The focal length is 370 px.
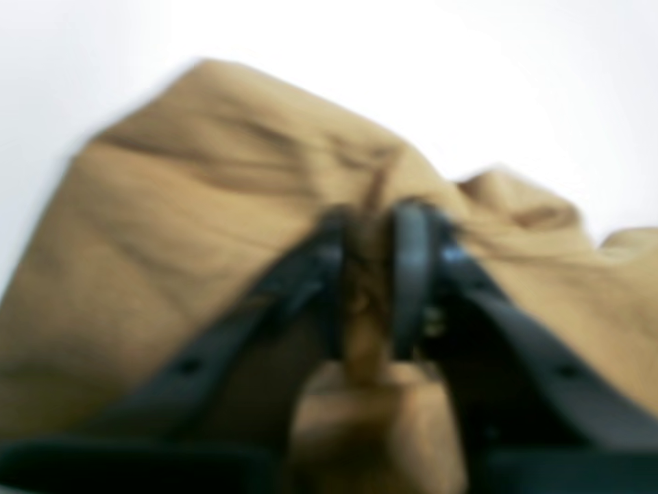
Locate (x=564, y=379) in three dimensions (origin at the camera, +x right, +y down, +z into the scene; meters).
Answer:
(0.038, 0.022, 0.056)

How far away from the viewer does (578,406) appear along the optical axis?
0.165ft

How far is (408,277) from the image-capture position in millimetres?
92

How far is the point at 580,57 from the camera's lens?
13.4cm

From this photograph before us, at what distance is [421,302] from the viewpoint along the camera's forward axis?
92mm

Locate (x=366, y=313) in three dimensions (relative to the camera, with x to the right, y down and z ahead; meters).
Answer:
(0.011, 0.019, 0.106)

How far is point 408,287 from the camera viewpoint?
0.302ft

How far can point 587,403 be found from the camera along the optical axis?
5.1 centimetres

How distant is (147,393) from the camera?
0.060 metres

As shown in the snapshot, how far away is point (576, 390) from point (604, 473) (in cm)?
2.0

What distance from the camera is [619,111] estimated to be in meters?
0.140

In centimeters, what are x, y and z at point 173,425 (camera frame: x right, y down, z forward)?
(-2.1, 2.5, 5.4)

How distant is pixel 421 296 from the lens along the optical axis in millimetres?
92
